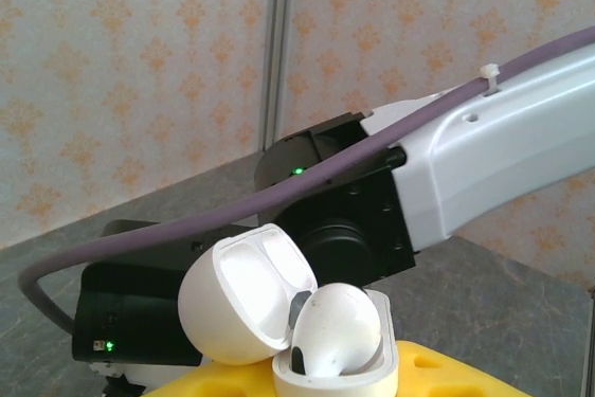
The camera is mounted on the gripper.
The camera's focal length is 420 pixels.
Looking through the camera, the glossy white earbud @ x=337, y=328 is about 0.07 m away.
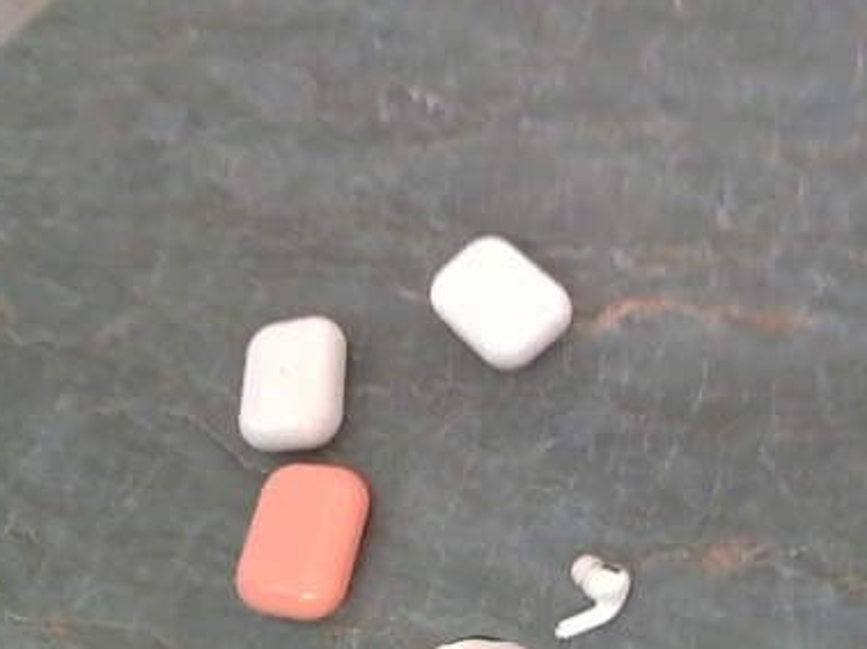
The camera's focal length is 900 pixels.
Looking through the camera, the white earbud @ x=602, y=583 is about 0.32 m away.
